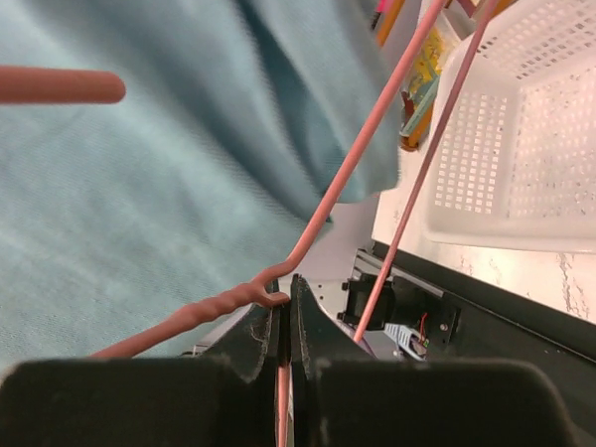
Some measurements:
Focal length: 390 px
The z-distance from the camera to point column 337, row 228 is 38 in.
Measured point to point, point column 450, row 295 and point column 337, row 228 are 16 in apart.
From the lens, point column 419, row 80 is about 29 in away.
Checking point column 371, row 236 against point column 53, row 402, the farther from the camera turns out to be point column 371, row 236.
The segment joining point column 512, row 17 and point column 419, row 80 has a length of 12 in.
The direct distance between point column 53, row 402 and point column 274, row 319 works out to 3 in.
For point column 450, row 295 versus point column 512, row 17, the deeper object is point column 450, row 295.
